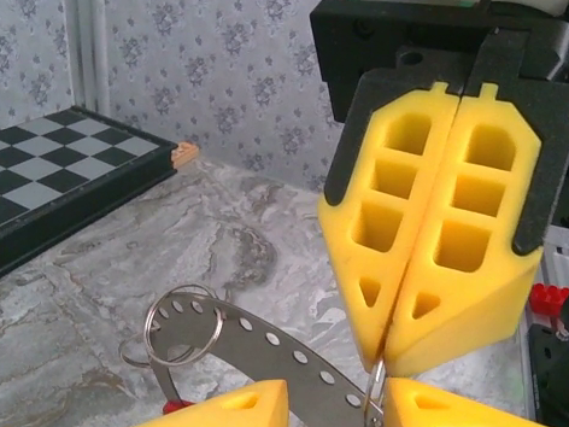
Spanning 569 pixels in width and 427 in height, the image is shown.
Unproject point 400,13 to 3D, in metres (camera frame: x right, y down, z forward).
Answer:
(0.031, -0.053, 0.125)

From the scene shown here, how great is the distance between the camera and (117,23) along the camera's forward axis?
0.780 m

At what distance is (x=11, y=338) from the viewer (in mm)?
413

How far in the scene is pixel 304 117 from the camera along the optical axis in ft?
2.428

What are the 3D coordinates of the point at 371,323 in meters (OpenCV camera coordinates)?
(0.019, 0.023, 0.098)

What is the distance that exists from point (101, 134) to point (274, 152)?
0.857ft

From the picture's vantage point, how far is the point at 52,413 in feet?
1.188

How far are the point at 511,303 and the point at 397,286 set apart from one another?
0.99 inches

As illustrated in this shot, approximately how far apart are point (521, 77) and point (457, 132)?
0.78 inches

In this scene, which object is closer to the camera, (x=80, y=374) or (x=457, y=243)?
(x=457, y=243)

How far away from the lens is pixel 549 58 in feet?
0.339

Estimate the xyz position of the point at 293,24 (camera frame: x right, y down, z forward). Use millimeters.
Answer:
(14, -268, 682)

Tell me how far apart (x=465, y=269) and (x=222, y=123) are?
72.5 centimetres

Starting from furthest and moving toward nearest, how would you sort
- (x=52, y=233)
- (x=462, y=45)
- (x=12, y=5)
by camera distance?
(x=12, y=5) > (x=52, y=233) > (x=462, y=45)

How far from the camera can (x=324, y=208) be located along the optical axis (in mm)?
111

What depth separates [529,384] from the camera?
1.445 ft

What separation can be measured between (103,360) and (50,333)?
0.056m

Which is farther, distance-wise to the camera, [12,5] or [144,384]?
[12,5]

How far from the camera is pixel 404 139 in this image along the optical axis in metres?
0.115

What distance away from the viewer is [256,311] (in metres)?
0.479

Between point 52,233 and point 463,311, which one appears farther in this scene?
point 52,233

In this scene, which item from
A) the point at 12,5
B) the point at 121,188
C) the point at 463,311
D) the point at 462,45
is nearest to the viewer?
the point at 463,311

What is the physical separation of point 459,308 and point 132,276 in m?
0.447
